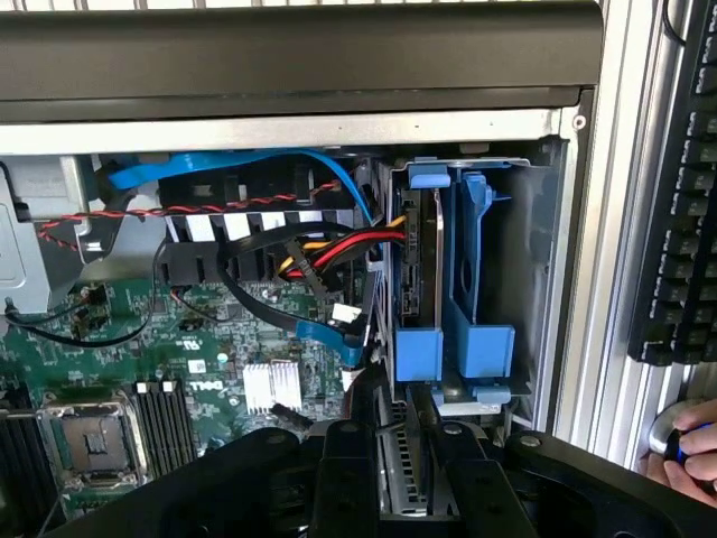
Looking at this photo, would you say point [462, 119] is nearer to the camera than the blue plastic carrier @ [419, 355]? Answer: yes
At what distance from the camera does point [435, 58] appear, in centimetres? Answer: 15.5 cm
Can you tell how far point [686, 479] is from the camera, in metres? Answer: 0.386 m
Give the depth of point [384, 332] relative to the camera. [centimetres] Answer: 24.7 cm
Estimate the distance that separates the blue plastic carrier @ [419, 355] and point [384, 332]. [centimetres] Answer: 4.4 cm
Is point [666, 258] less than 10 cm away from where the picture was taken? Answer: no
